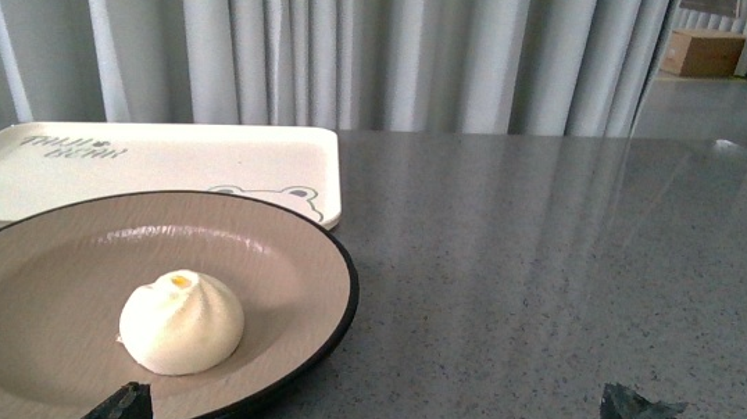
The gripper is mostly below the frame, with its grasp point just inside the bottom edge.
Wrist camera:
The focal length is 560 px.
how far forward along the gripper's axis is the plate located at 0,351 relative to the finger tips
In cm, please. Answer: ~13.5 centimeters.
Compute the lateral displacement of the plate located at 0,351 from the center of the fingertips. In cm, please. Answer: Left by 16.2 centimeters.
